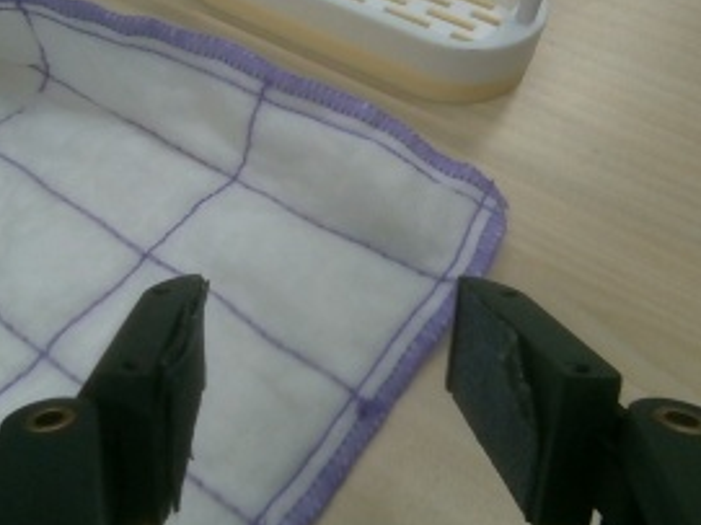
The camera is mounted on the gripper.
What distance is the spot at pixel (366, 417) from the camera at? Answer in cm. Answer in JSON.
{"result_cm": 15.9}
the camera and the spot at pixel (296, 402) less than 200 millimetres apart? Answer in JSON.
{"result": true}
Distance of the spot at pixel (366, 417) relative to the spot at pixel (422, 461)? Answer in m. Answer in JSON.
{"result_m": 0.019}
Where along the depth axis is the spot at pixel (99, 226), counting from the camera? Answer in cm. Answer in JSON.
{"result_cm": 18.7}
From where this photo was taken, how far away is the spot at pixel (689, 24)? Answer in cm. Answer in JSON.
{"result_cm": 27.4}
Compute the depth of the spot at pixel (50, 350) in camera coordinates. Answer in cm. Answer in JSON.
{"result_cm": 16.1}
